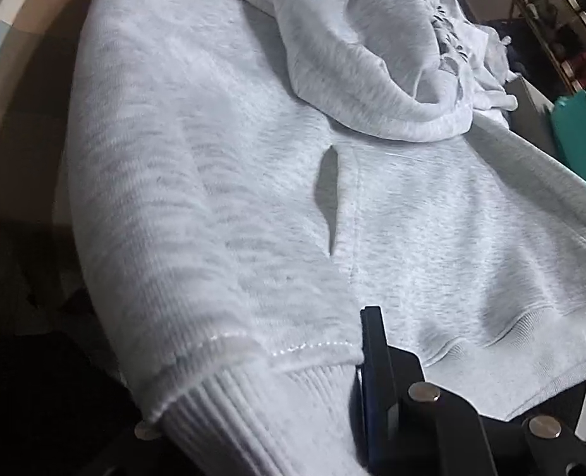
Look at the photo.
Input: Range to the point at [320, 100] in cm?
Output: 25.8 cm
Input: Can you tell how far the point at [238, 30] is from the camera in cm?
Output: 25.9 cm
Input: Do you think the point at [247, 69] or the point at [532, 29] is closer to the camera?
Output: the point at [247, 69]
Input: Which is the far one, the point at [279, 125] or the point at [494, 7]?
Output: the point at [494, 7]
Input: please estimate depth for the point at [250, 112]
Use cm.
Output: 23.4 cm
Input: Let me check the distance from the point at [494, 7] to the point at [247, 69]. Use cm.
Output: 212.1 cm
